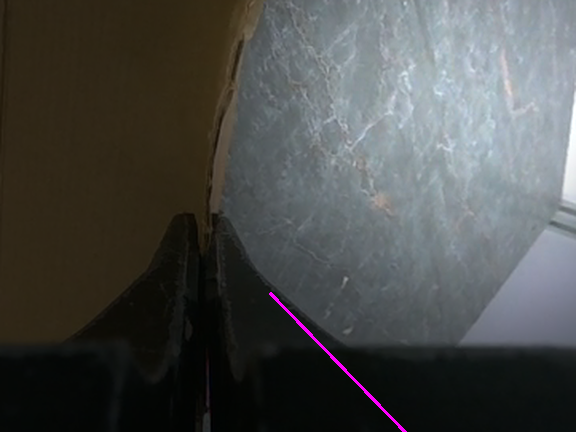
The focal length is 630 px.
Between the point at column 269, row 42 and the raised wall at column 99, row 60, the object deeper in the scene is the point at column 269, row 42.
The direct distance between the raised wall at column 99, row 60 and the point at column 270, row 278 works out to 0.202 m.
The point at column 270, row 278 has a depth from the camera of 0.354 m.
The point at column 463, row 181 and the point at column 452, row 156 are 0.039 m apart.
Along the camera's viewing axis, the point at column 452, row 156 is 0.482 m out.
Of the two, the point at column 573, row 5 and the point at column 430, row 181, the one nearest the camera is the point at column 430, row 181.
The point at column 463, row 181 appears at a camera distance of 0.514 m.
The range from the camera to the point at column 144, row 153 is 0.173 m.
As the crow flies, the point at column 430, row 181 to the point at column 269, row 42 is 0.221 m.
